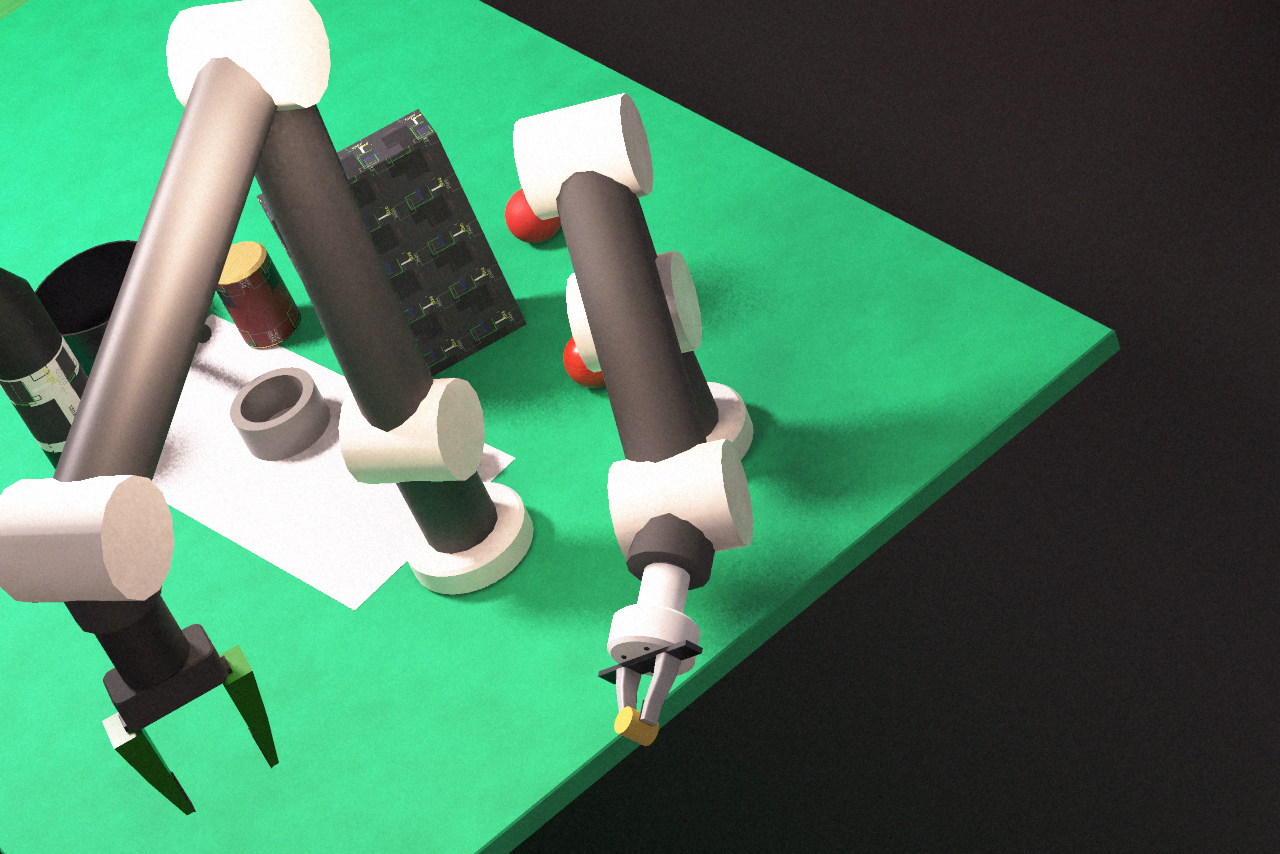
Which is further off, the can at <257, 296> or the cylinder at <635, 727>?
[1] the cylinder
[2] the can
2

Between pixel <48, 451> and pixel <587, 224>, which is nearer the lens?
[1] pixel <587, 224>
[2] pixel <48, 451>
1

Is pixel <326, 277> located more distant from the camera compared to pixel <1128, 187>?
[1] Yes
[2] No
2

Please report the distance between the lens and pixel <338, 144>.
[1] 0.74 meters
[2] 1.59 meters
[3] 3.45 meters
3

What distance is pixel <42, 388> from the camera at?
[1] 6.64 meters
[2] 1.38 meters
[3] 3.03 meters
3

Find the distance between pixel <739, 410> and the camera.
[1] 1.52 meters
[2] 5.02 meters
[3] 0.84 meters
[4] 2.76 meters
4

